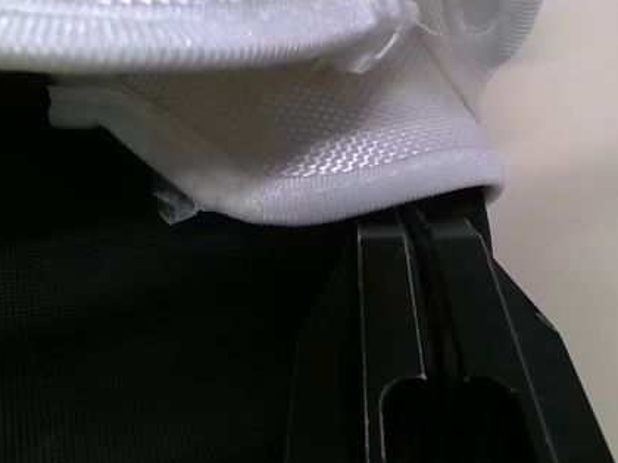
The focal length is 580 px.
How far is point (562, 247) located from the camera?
5.07 inches

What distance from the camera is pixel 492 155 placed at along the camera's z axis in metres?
0.089

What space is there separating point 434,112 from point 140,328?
0.057 meters

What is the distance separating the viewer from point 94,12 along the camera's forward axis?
0.058m

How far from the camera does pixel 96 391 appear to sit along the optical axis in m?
0.088

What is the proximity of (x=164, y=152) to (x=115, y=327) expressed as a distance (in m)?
0.029

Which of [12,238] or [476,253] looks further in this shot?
[12,238]

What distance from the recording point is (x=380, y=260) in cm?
6.9

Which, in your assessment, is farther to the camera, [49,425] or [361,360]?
[49,425]

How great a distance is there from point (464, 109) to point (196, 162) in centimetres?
4.6

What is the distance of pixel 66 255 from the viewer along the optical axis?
95mm

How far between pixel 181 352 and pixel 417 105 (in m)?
0.053

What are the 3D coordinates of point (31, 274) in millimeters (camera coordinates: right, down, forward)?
(-44, 7, 94)

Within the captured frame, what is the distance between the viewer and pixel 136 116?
8.4 centimetres

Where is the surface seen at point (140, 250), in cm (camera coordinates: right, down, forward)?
(-2.7, 0.3, 9.6)

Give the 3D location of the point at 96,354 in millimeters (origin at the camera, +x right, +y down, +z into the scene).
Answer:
(-32, 19, 91)

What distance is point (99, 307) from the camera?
93 mm

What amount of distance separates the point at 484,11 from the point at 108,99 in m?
0.064

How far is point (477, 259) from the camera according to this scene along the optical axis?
70 mm

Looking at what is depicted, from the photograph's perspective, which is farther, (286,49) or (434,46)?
(434,46)

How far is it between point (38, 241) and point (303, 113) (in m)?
0.049
